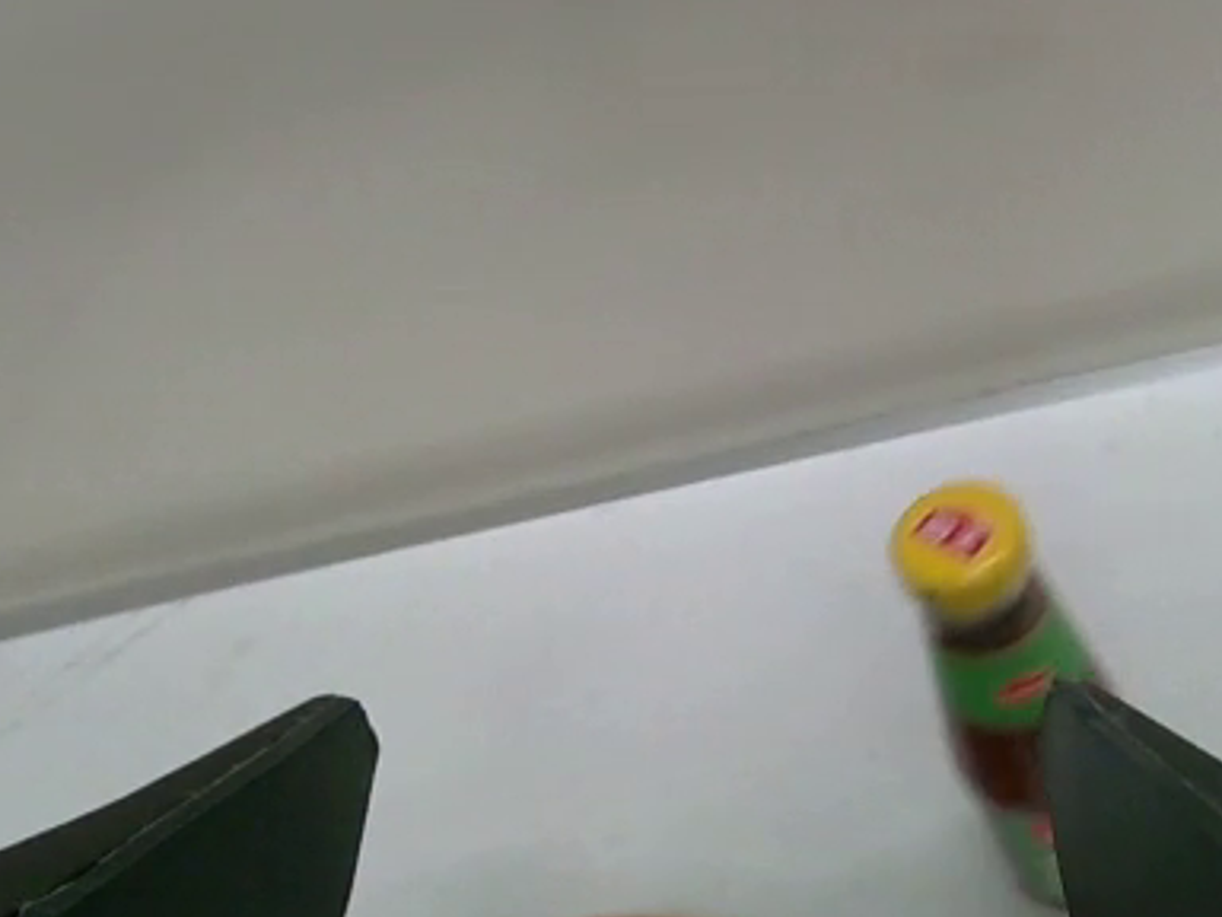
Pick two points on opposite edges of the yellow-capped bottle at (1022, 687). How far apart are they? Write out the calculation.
True span ≈ 4.1 cm
Endpoints: (947, 711), (1093, 665)
Span in the image = √((1093 - 947)² + (711 - 665)²) = 153 px
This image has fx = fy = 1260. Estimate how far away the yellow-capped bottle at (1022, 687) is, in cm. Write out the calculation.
Depth = focal length × true span / span in the image = 1260 × 4.1 / 153 = 33.8 cm
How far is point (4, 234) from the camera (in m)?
0.56
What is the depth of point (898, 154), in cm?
49.2
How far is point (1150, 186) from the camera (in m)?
0.49
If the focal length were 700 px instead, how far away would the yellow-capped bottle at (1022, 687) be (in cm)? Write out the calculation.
Depth = focal length × true span / span in the image = 700 × 4.1 / 153 = 18.8 cm
